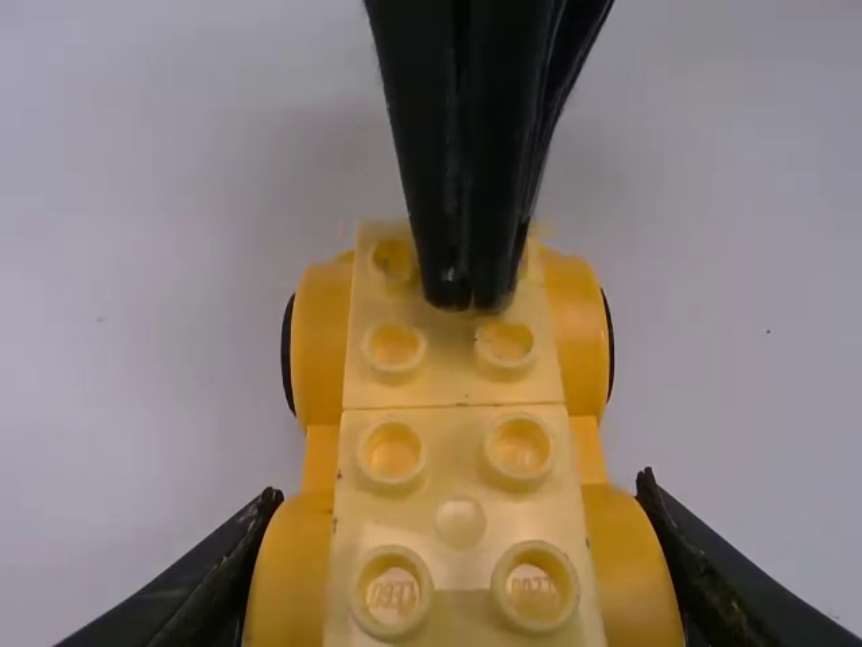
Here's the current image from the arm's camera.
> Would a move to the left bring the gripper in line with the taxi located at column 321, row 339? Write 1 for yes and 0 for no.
1
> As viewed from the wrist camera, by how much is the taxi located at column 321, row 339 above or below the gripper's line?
Target offset 3.1 cm up.
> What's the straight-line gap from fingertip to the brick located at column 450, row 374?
Looks like 3.3 cm.
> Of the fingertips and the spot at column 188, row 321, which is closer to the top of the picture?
The spot at column 188, row 321 is nearer the top of the picture than the fingertips.
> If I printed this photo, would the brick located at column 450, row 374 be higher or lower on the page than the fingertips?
In the photo, the brick located at column 450, row 374 appears higher than the fingertips.
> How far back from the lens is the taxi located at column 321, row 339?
I'd say 9.1 cm.
